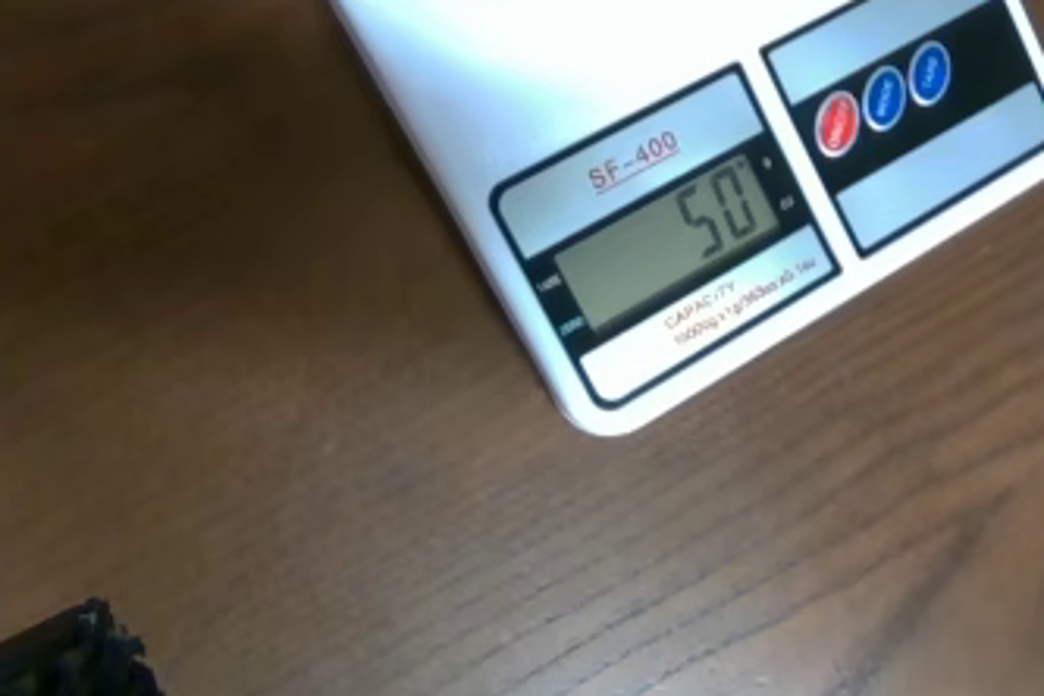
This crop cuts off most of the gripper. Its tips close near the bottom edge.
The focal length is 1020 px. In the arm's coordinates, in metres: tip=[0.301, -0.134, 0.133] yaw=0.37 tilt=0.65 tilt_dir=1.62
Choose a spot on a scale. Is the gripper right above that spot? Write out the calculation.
Scale: at (716, 126)
Spot straight below the gripper: (487, 560)
Gap right in the picture ≈ 0.047 m
Gap up in the picture ≈ 0.098 m
Picture right, in the arm's axes = (cos(yaw), sin(yaw)) = (cos(0.37), sin(0.37)) = (0.932, 0.362)
Picture up, in the arm's axes = (-sin(yaw), cos(yaw)) = (-0.362, 0.932)
Move = gap right · picture right + gap up · picture up = 0.047 · (0.932, 0.362) + 0.098 · (-0.362, 0.932) = (0.008, 0.108) m
Target = tip + move = (0.301, -0.134) + (0.008, 0.108) = (0.309, -0.026) m
Distance to move = √(0.008² + 0.108²) = 0.108 m
Lined up (within 0.02 m)? 0.108 ≥ 0.02, so no
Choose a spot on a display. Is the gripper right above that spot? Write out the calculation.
Display: at (703, 224)
Spot straight below the gripper: (487, 560)
Gap right in the picture ≈ 0.044 m
Gap up in the picture ≈ 0.075 m
Picture right, in the arm's axes = (cos(yaw), sin(yaw)) = (cos(0.37), sin(0.37)) = (0.932, 0.362)
Picture up, in the arm's axes = (-sin(yaw), cos(yaw)) = (-0.362, 0.932)
Move = gap right · picture right + gap up · picture up = 0.044 · (0.932, 0.362) + 0.075 · (-0.362, 0.932) = (0.014, 0.086) m
Target = tip + move = (0.301, -0.134) + (0.014, 0.086) = (0.315, -0.048) m
Distance to move = √(0.014² + 0.086²) = 0.087 m
Lined up (within 0.02 m)? 0.087 ≥ 0.02, so no
